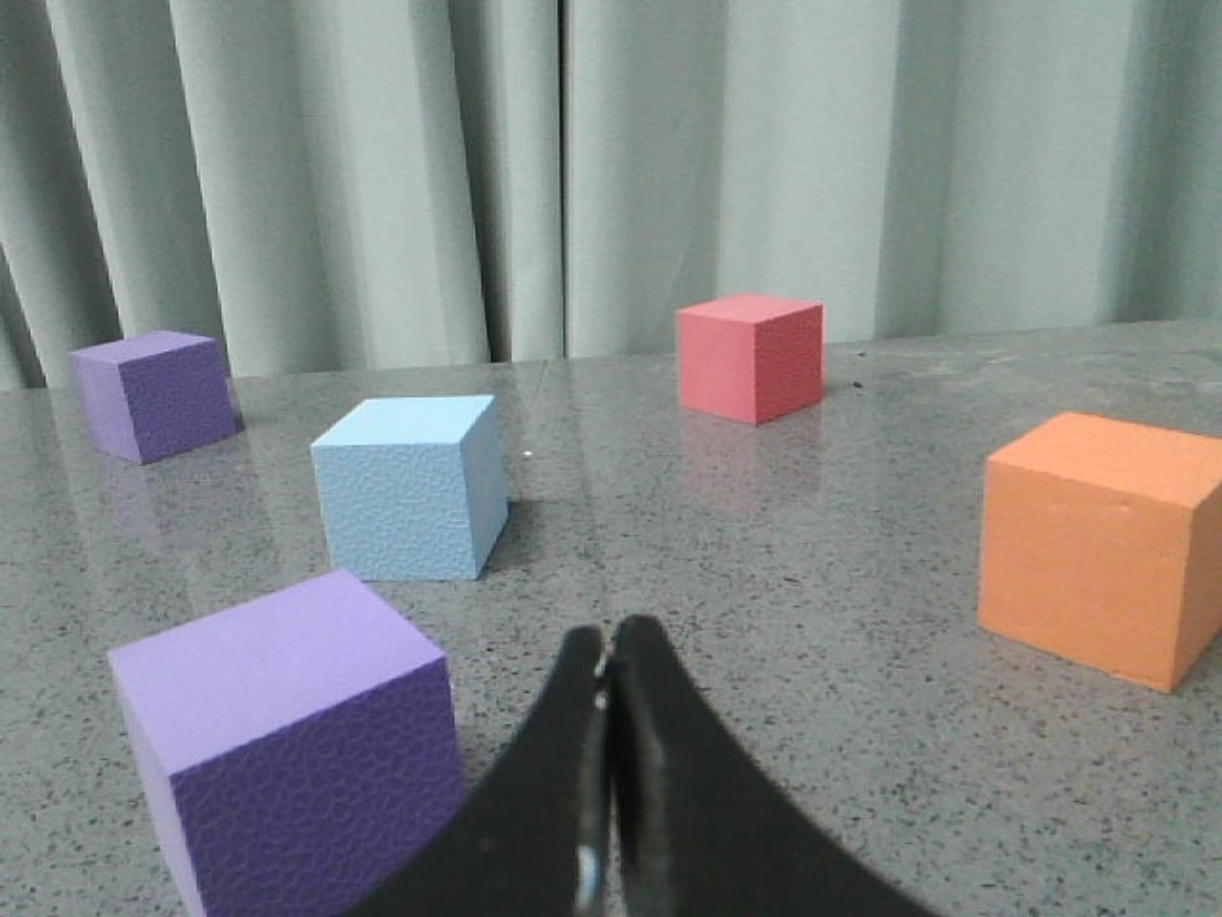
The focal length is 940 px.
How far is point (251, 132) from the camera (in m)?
0.670
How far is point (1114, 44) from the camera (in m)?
0.641
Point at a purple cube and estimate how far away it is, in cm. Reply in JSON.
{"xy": [296, 757], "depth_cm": 19.8}
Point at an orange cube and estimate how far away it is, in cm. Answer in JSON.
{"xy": [1102, 547], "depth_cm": 28.2}
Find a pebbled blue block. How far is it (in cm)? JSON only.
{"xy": [413, 486], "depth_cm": 36.9}
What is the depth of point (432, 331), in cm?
70.4
